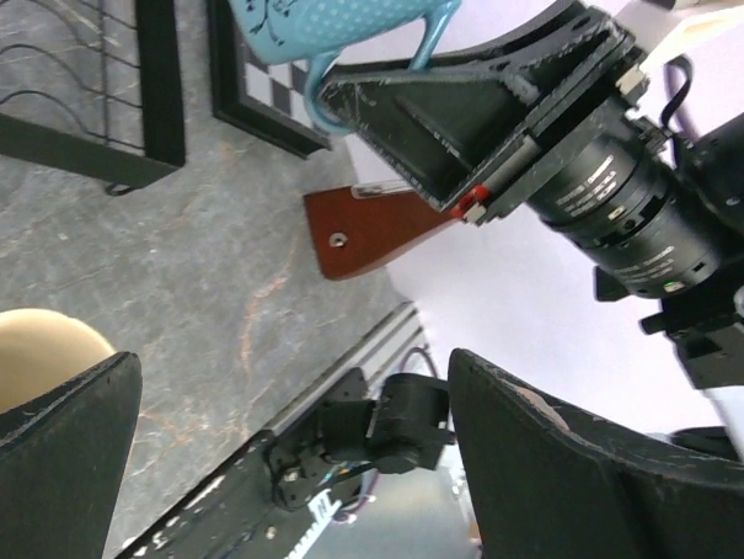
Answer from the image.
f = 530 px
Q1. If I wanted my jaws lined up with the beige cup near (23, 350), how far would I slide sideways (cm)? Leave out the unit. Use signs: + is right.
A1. -12.8

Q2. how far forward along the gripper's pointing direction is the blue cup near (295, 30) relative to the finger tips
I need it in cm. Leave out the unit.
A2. 15.1

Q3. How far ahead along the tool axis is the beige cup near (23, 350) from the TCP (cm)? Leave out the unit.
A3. 6.0

